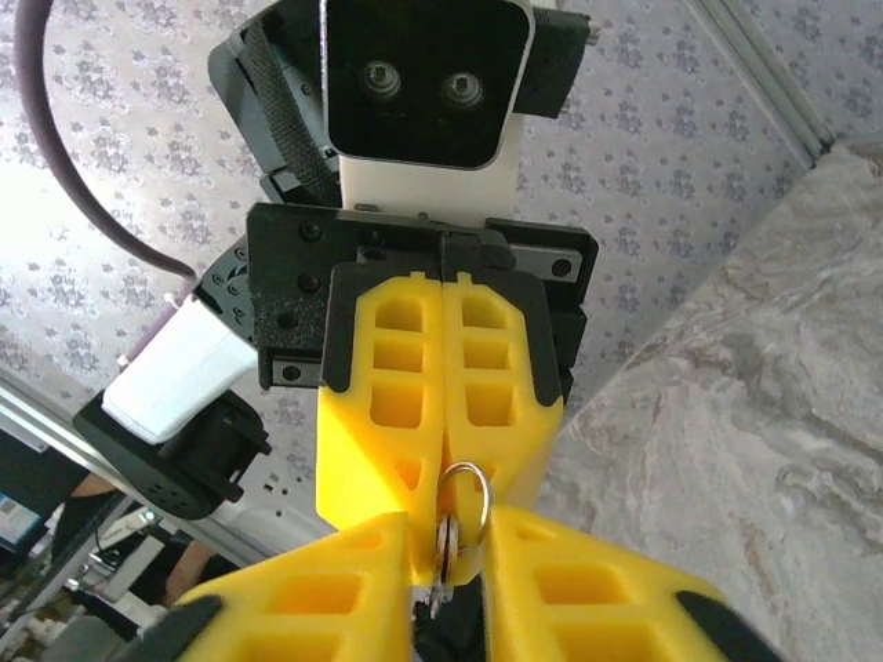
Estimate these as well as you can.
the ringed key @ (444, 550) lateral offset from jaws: Left: 0.1 cm
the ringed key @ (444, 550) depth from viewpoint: 9.2 cm
